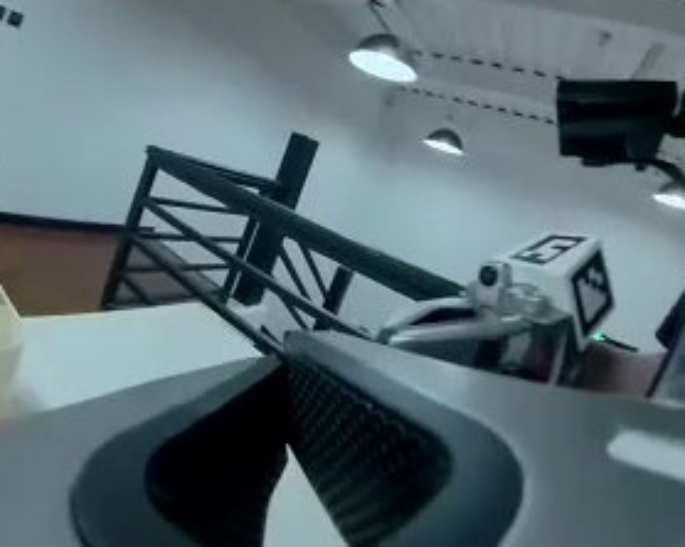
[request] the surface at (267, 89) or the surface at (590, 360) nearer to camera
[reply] surface at (590, 360)
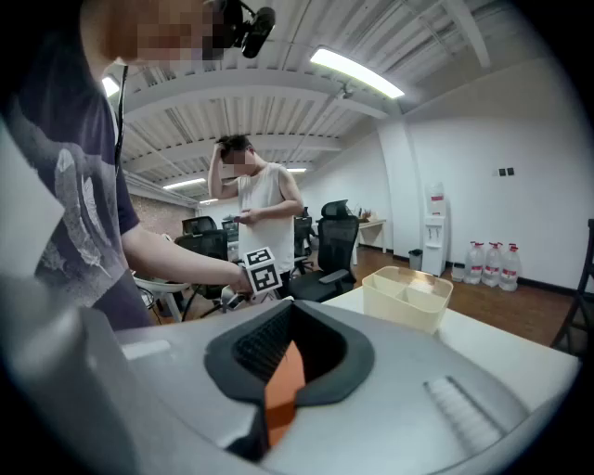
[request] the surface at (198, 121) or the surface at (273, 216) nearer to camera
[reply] surface at (273, 216)
